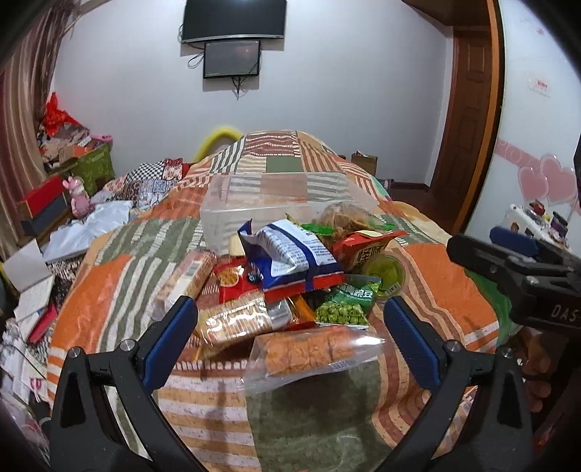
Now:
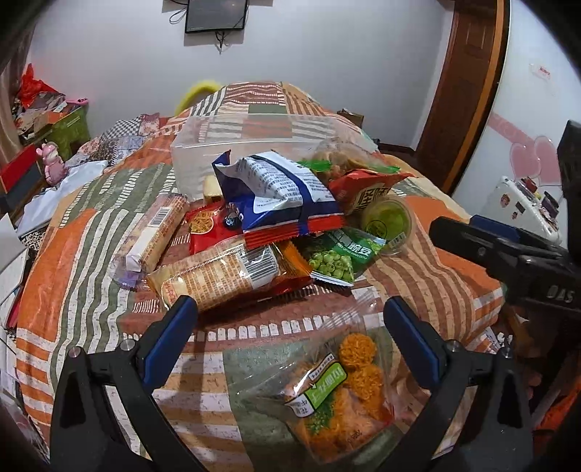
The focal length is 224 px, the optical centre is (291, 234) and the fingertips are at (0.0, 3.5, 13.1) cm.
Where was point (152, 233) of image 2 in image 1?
[186, 283]
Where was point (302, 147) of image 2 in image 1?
[312, 210]
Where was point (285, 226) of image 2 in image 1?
[295, 285]
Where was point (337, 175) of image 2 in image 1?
[340, 235]
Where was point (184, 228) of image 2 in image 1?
[213, 280]
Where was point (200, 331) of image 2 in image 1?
[228, 362]
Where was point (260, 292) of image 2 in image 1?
[278, 332]
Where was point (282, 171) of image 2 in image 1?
[293, 241]
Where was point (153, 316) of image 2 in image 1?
[193, 350]
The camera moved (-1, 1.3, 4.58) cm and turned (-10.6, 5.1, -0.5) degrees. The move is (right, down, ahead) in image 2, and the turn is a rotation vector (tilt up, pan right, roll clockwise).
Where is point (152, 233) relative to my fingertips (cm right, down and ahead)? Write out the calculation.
Same point in image 1: (186, 283)
Lens distortion: too large to triangulate
Estimated depth ≈ 17.9 cm
Right of the camera ≈ -12.9 cm
Down from the camera ≈ -0.1 cm
Offset = (right, down, depth) - fingertips = (-12.9, -0.1, 17.9) - (0.0, 3.5, 13.1) = (-12.9, -3.6, 4.8) cm
Would the fingertips close on that exact spot? no
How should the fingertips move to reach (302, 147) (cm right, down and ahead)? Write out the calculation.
Same point in image 1: (312, 210)
Lens distortion: too large to triangulate
Estimated depth ≈ 24.7 cm
Right of the camera ≈ 1.3 cm
Down from the camera ≈ -10.1 cm
Offset = (right, down, depth) - fingertips = (1.3, -10.1, 24.7) - (0.0, 3.5, 13.1) = (1.3, -13.6, 11.6) cm
Would the fingertips close on that exact spot? no
